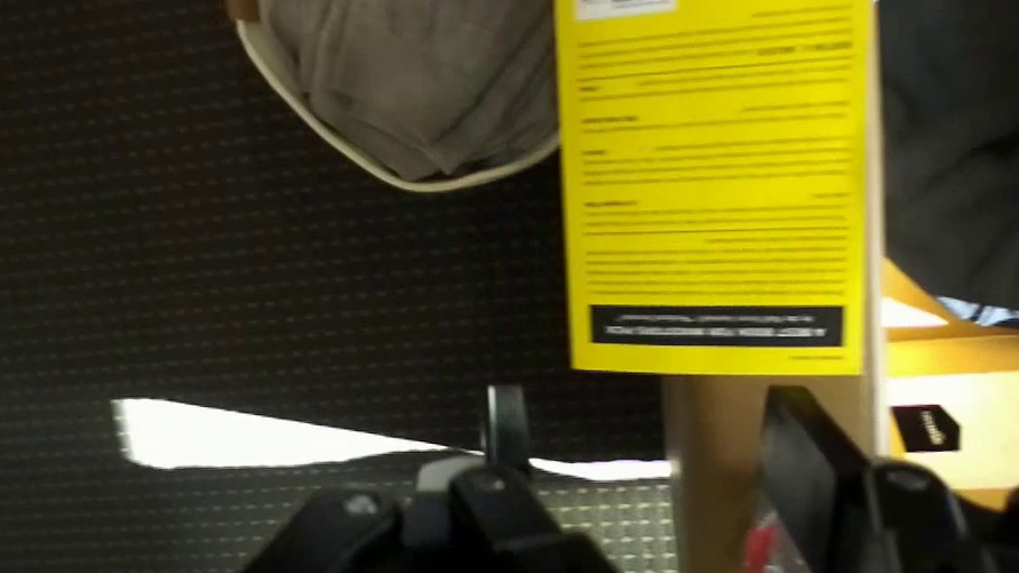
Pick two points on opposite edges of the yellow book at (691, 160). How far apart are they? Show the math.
True size ≈ 13.7 cm
Endpoints: (563, 160), (867, 160)
Size in pixels = 867 − 563 = 304 px
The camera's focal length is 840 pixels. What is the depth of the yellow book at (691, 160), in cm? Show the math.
Distance = focal length × true size ÷ size in pixels = 840 × 13.7 ÷ 304 = 37.9 cm
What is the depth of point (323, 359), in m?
1.197
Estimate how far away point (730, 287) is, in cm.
39.6
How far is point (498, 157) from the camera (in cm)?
79.8
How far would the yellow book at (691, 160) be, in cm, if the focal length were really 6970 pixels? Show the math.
Distance = focal length × true size ÷ size in pixels = 6970 × 13.7 ÷ 304 = 314.1 cm
